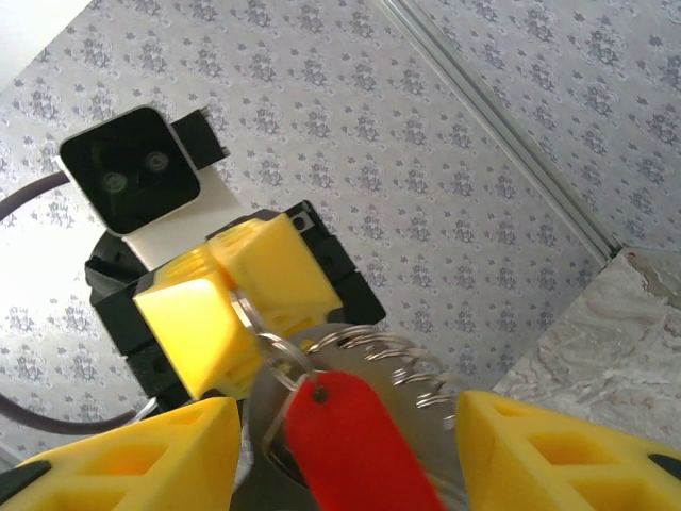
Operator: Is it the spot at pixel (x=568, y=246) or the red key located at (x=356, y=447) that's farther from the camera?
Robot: spot at pixel (x=568, y=246)
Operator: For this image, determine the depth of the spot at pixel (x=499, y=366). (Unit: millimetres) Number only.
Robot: 825
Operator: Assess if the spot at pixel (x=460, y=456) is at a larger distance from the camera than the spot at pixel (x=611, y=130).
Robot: nope
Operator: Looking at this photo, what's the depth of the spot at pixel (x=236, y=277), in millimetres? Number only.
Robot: 100
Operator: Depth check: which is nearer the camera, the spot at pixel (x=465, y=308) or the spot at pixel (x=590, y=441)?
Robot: spot at pixel (x=590, y=441)
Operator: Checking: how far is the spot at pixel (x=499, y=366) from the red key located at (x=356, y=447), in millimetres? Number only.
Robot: 818
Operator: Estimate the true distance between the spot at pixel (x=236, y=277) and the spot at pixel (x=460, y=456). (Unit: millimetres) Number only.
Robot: 66
